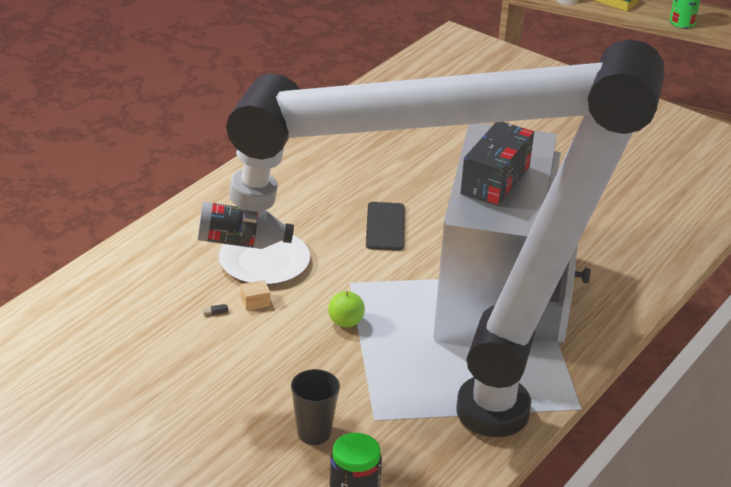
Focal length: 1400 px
(1) What depth would a depth sensor at the camera report for the bottle at x=230, y=225 (feet)? Leave out the unit.
Solution: 7.0
(2) Guess how far the box at x=496, y=163 is from the lens. (Unit: feet) Leave out the unit.
Solution: 7.3
(3) in the picture how much farther away the block at x=255, y=294 is than the jar at x=355, y=462
(Unit: feet) Leave out the unit.
Solution: 1.4
